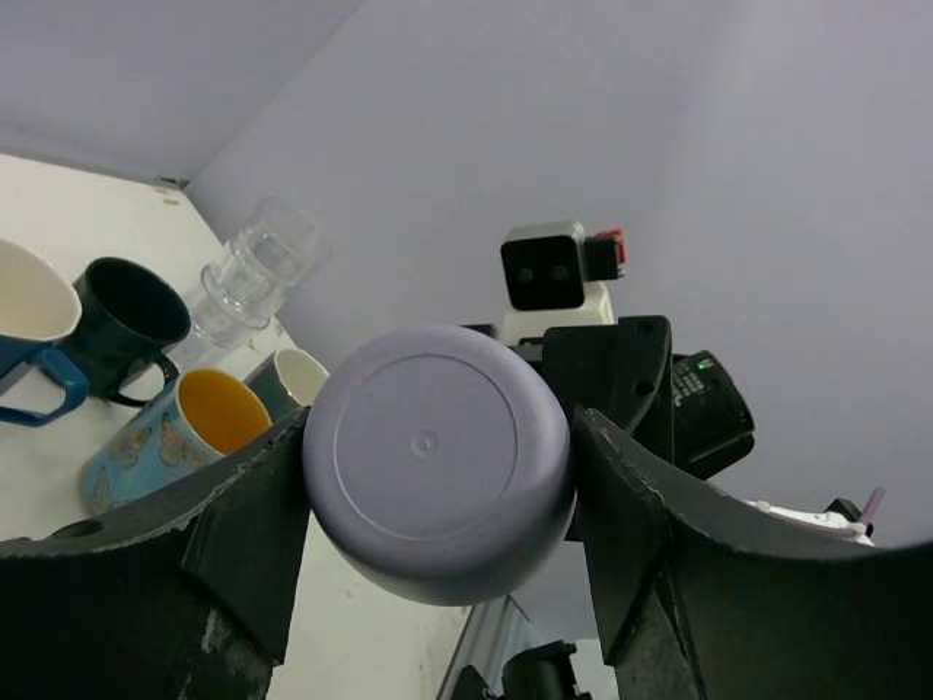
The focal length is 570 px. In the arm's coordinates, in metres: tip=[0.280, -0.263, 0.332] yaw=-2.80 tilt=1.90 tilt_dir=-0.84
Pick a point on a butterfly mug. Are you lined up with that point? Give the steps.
Butterfly mug: pixel (206, 416)
Going straight down, the gripper lands: below the picture
Offset right in the picture ~ -0.040 m
Offset up in the picture ~ 0.274 m
Picture right, in the arm's axes = (cos(yaw), sin(yaw)) = (cos(-2.80), sin(-2.80)) = (-0.942, -0.335)
Picture up, in the arm's axes = (-sin(yaw), cos(yaw)) = (0.335, -0.942)
Move = offset right * picture right + offset up * picture up = -0.040 * (-0.942, -0.335) + 0.274 * (0.335, -0.942) = (0.129, -0.245) m
Goal = tip + move = (0.280, -0.263) + (0.129, -0.245) = (0.409, -0.508) m
Distance to move = sqrt(0.129**2 + (-0.245)**2) = 0.277 m
Lined up (within 0.02 m)? 0.277 >= 0.02, so no
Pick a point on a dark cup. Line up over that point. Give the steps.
Dark cup: pixel (111, 343)
Going straight down, the gripper lands: below the picture
Offset right in the picture ~ -0.128 m
Offset up in the picture ~ 0.279 m
Picture right, in the arm's axes = (cos(yaw), sin(yaw)) = (cos(-2.80), sin(-2.80)) = (-0.942, -0.335)
Picture up, in the arm's axes = (-sin(yaw), cos(yaw)) = (0.335, -0.942)
Move = offset right * picture right + offset up * picture up = -0.128 * (-0.942, -0.335) + 0.279 * (0.335, -0.942) = (0.214, -0.220) m
Goal = tip + move = (0.280, -0.263) + (0.214, -0.220) = (0.494, -0.483) m
Distance to move = sqrt(0.214**2 + (-0.220)**2) = 0.307 m
Lined up to begin with (within 0.02 m)? 0.307 >= 0.02, so no
